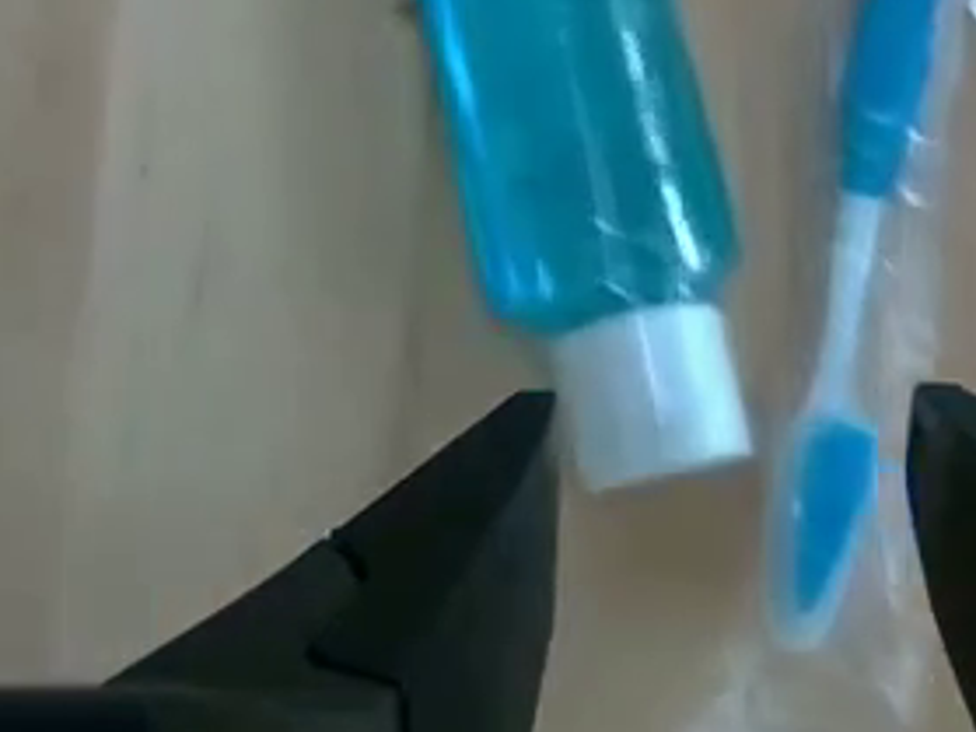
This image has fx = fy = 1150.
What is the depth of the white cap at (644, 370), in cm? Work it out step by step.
Actual span ≈ 2.1 cm
Endpoints: (632, 314), (667, 475)
Span in the image = √((667 − 632)² + (475 − 314)²) = 165 px
Depth = focal length × actual span ÷ span in the image = 1150 × 2.1 ÷ 165 = 14.6 cm
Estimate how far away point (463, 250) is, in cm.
16.1
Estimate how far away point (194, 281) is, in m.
0.152
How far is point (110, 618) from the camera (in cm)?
13.9
